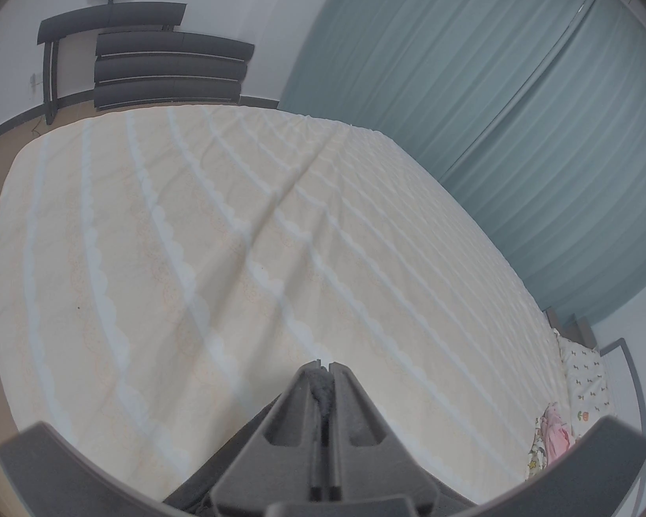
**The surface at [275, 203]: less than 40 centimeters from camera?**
Yes.

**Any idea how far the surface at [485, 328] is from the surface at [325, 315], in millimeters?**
About 391 millimeters apart.

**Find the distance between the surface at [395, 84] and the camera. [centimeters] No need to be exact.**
Around 112 centimeters.

